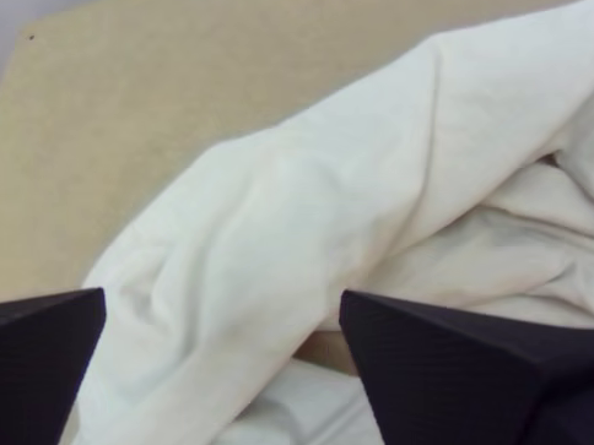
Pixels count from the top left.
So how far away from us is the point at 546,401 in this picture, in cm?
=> 4.8 centimeters
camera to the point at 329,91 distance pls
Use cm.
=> 26.5 centimeters
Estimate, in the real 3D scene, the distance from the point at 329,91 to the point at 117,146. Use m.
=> 0.149 meters
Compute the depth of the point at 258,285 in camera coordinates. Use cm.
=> 16.1 centimeters
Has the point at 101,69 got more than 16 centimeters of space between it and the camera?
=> yes
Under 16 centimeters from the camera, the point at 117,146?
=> no
